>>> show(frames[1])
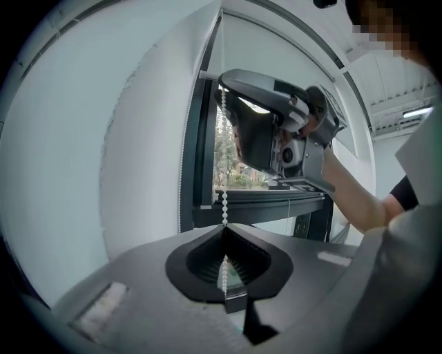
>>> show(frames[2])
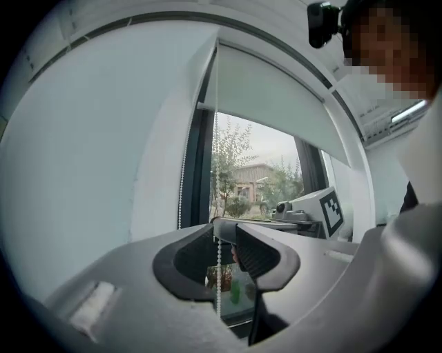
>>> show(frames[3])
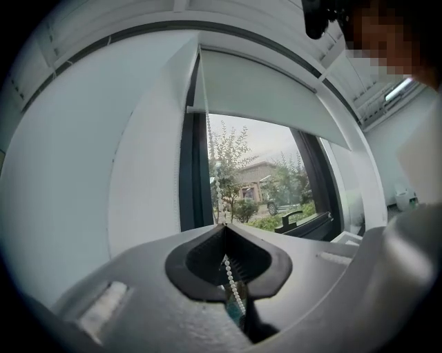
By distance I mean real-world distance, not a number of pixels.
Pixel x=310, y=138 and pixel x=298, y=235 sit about 24 in from each other.
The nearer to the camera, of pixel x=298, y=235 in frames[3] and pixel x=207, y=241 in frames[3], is pixel x=207, y=241 in frames[3].
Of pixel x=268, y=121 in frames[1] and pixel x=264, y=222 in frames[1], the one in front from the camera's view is pixel x=268, y=121 in frames[1].
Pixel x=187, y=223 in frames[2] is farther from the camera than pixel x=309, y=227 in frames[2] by 7 in.
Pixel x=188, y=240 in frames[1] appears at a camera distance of 3 in.
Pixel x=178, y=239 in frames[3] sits 3 in from the camera.
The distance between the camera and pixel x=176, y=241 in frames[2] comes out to 3 in.
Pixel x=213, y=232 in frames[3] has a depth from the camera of 3 in.
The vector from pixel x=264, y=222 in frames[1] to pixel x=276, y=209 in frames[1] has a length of 3 in.
